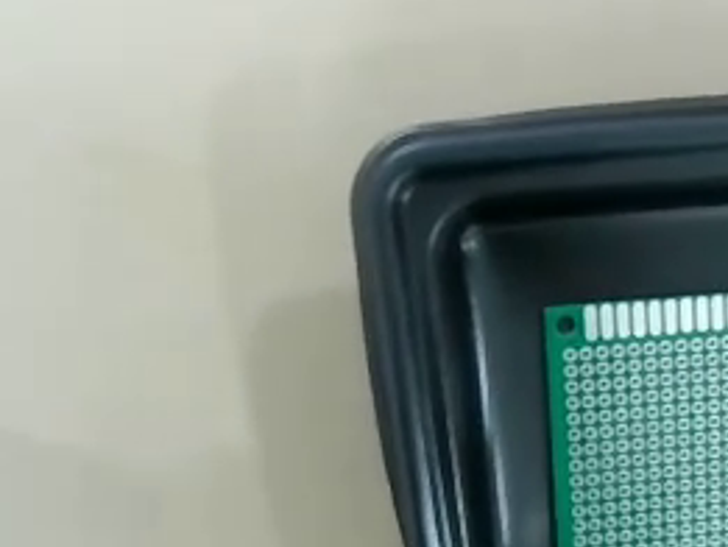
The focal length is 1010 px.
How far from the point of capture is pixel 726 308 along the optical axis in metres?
0.148

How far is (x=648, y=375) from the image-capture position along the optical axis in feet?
0.492

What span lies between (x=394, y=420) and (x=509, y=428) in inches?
1.46

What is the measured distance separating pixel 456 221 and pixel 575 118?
0.020 meters

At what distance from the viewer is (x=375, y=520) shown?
6.16 inches

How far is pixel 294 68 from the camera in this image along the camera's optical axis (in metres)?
0.151

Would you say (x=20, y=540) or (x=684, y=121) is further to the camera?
(x=20, y=540)

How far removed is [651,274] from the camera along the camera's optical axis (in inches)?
5.84

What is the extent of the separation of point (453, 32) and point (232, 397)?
0.215 feet

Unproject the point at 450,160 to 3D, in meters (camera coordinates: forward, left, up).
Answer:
(0.122, -0.010, 0.014)

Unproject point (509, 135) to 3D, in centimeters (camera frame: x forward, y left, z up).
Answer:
(12.1, -1.7, 1.7)

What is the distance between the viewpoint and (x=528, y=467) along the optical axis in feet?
0.499

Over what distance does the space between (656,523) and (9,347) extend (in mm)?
109

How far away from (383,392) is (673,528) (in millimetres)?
64

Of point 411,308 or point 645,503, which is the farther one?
point 645,503

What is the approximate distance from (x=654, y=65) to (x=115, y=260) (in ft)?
0.289

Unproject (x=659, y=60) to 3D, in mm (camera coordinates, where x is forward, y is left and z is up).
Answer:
(148, -44, 34)

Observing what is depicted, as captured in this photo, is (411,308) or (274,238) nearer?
(411,308)

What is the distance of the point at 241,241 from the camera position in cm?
15.3

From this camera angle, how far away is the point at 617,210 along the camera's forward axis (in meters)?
0.146

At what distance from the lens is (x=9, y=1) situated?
5.98 inches
